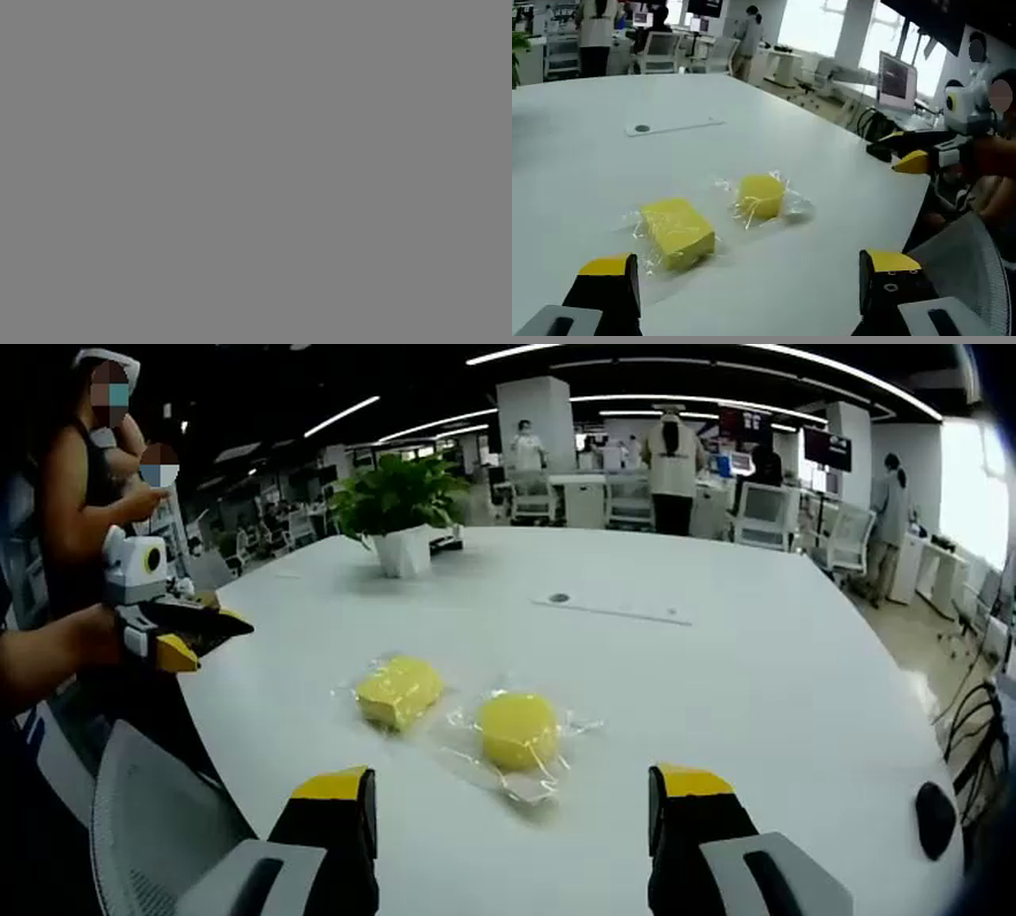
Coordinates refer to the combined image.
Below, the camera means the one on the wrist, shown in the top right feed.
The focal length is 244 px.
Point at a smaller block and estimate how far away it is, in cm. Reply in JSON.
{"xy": [762, 196], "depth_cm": 37.5}
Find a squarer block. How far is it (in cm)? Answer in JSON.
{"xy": [678, 231], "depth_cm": 27.1}
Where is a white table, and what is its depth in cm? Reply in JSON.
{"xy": [549, 199], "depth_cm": 28.4}
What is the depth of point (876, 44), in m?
4.19
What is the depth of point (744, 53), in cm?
365.8
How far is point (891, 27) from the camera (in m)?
3.90
